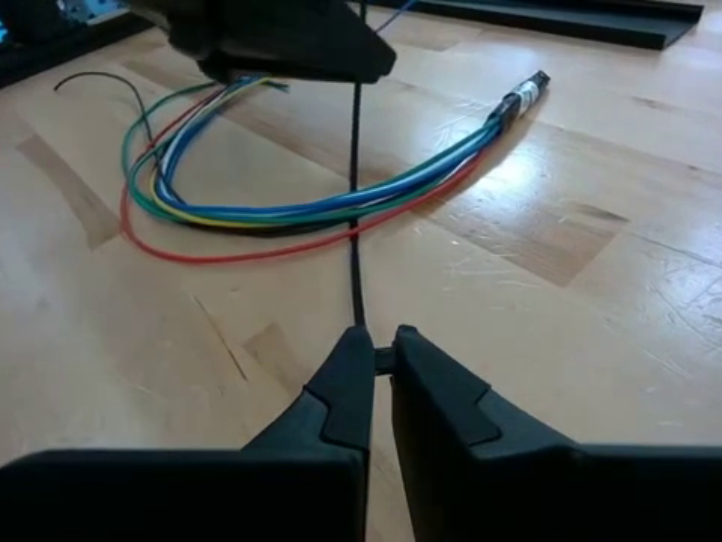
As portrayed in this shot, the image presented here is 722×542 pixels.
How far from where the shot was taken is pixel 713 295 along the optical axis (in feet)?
0.520

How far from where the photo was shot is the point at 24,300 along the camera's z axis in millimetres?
205

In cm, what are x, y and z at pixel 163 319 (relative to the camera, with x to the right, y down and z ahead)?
(-7.6, 1.9, 18.5)

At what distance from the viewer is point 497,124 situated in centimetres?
23.8

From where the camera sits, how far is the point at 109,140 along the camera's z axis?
0.991 feet

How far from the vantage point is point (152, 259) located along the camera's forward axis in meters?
0.213

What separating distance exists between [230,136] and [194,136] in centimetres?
2.5

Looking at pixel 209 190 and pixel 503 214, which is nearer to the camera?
pixel 503 214

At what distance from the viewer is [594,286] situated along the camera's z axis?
0.168m

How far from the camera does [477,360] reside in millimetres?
154

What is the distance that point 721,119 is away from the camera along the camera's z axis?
22.6cm

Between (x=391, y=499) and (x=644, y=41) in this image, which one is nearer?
(x=391, y=499)

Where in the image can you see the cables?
(300, 214)

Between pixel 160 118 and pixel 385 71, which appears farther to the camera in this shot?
pixel 160 118

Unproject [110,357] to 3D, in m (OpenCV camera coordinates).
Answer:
(-0.092, 0.032, 0.175)

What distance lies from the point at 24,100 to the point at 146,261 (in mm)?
271

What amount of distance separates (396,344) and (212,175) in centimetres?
19.2
